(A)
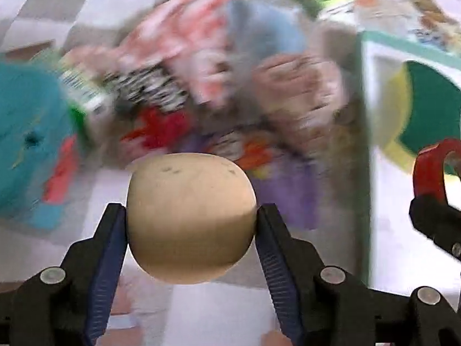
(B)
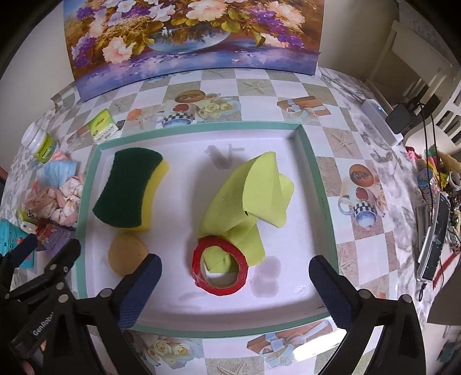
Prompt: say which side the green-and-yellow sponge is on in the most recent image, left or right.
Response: left

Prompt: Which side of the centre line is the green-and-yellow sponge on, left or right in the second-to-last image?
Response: right

